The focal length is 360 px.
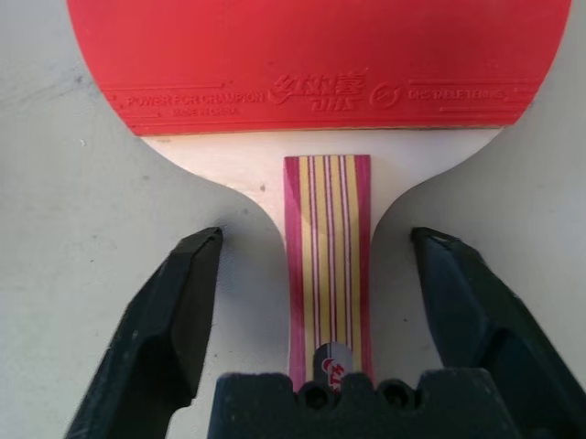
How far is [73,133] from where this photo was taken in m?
0.135

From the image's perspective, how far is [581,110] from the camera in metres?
0.133

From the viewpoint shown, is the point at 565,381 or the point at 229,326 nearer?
the point at 565,381

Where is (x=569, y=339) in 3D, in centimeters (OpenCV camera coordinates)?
(11.0, 4.7, 14.0)

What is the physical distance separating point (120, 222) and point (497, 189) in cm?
14.4

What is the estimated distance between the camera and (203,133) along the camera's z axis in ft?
0.375

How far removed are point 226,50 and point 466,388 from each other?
0.099 m

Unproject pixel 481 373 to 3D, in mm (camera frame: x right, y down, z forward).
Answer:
(35, 27, 64)

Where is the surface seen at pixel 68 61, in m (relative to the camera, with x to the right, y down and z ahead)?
(-0.082, -0.059, 0.133)

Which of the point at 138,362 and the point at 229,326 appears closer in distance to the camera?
the point at 138,362

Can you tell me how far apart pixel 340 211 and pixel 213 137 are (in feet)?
0.152

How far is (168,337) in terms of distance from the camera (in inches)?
3.08

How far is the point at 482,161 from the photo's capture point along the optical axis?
13.5 cm

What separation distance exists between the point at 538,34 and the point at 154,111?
11.3 cm

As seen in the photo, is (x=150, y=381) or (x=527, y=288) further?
(x=527, y=288)

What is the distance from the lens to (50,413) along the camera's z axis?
0.143 metres

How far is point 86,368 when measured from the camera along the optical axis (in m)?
0.141

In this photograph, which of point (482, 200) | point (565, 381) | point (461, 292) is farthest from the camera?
point (482, 200)

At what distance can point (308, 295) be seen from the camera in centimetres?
11.8

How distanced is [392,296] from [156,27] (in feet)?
0.390

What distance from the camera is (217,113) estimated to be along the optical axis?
0.109 metres

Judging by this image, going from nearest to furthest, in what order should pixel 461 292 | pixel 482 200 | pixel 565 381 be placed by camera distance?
1. pixel 565 381
2. pixel 461 292
3. pixel 482 200

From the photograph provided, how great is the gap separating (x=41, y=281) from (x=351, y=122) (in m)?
0.131
